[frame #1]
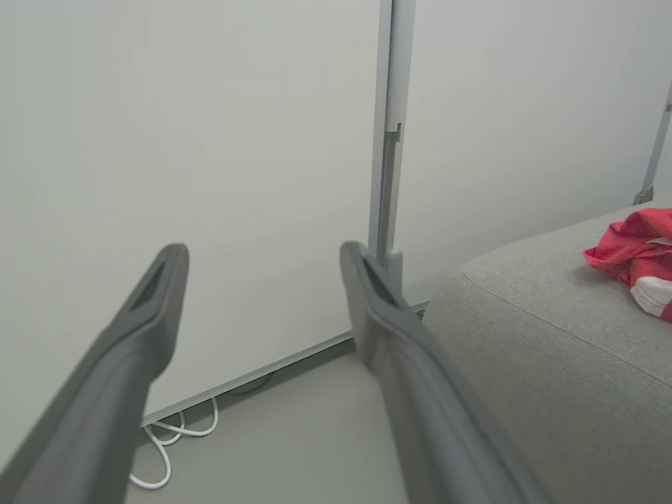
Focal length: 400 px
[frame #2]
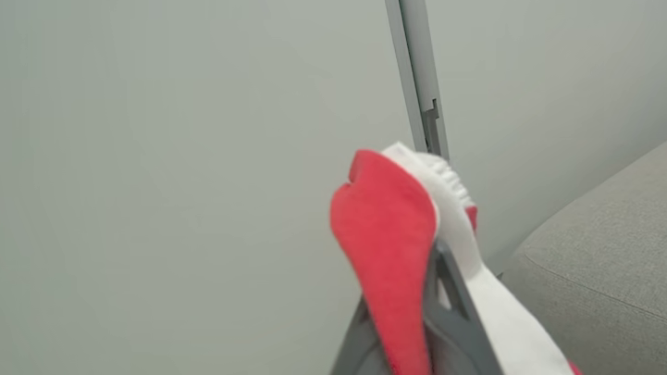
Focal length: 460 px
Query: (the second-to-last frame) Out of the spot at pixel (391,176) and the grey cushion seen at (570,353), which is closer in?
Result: the grey cushion seen at (570,353)
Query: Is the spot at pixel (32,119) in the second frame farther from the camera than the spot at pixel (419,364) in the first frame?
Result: yes
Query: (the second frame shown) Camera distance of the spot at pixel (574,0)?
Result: ~34.7 inches
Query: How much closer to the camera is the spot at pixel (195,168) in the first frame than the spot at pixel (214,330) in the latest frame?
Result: 3.8 inches
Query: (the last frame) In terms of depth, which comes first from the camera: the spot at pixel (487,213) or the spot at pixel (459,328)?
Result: the spot at pixel (459,328)
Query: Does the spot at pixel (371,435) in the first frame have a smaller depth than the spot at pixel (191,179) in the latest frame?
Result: no
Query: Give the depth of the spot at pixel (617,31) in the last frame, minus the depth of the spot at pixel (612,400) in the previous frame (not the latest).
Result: 22.1 inches
